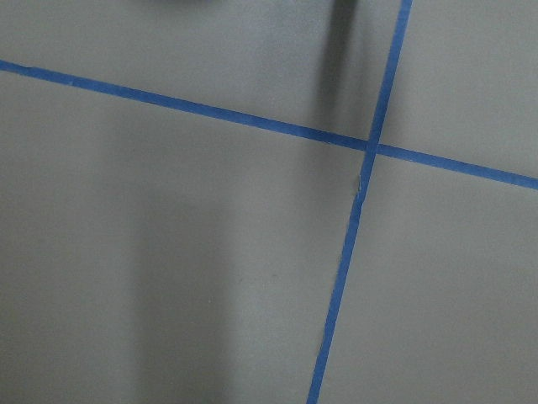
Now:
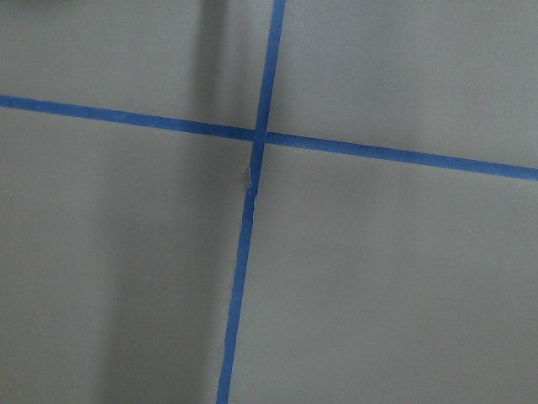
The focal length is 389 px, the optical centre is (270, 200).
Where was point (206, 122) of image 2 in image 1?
[324, 130]
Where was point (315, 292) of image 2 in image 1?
[408, 290]
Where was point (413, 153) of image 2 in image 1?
[509, 173]
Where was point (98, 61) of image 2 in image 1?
[230, 66]
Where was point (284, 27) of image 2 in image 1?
[404, 48]
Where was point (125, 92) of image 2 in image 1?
[253, 97]
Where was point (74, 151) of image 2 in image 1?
[202, 147]
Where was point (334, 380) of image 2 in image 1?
[418, 368]
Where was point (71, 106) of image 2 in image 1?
[203, 106]
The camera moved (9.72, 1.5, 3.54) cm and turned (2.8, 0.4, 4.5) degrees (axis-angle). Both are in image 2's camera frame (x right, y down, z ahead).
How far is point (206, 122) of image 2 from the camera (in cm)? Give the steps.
Match in image 1: (324, 130)
Lens distortion: small
Corrected for the turn = (324, 130) rotated by (-2.8, -0.4, -4.5) degrees = (316, 146)
Parallax in x = 316 - 206 = 110 px
Pixels from centre = 316 - 270 = 46 px
Depth = (focal length × move right - pixels from centre × move ahead) / parallax = (389 × 9.72 - 46 × 3.54) / 110 = (3781.08 - 162.84) / 110 = 3618.24 / 110 = 32.9 cm
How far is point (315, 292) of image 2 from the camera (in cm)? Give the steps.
Match in image 1: (408, 290)
Lens distortion: small
Corrected for the turn = (408, 290) rotated by (-2.8, -0.4, -4.5) degrees = (414, 299)
Parallax in x = 414 - 315 = 99 px
Pixels from centre = 414 - 270 = 144 px
Depth = (focal length × move right - pixels from centre × move ahead) / parallax = (389 × 9.72 - 144 × 3.54) / 99 = (3781.08 - 509.76) / 99 = 3271.32 / 99 = 33.0 cm
